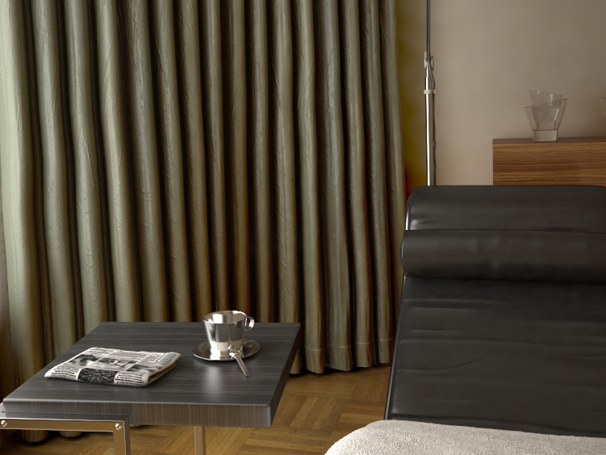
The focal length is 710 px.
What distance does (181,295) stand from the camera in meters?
2.47

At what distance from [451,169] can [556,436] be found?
181 cm

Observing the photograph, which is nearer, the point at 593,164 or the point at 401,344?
the point at 401,344

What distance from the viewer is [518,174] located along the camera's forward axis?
2.57 meters

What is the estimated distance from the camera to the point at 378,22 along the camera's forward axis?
2.75 metres

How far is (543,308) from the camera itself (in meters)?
1.87

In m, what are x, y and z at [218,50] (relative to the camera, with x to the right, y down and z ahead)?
(-0.30, -0.62, 2.45)

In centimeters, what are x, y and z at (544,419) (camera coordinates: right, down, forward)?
(54, 42, 163)

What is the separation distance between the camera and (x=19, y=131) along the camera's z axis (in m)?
2.15

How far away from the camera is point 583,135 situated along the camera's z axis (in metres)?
2.90

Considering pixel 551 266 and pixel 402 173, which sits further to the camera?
pixel 402 173

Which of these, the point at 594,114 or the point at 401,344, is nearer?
the point at 401,344

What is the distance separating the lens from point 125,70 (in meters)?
2.32

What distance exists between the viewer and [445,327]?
6.16 ft

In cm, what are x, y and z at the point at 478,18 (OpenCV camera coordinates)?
(73, -87, 292)

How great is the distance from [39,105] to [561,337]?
5.42 ft

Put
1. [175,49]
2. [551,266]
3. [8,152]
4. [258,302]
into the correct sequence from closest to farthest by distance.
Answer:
1. [551,266]
2. [8,152]
3. [175,49]
4. [258,302]

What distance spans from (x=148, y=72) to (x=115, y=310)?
2.62ft

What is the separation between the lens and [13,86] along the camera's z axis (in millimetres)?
2121

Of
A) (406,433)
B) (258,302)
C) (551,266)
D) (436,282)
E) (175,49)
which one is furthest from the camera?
(258,302)

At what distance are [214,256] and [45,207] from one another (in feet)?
2.04

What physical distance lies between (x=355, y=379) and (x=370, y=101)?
1.09m

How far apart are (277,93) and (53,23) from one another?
850 mm
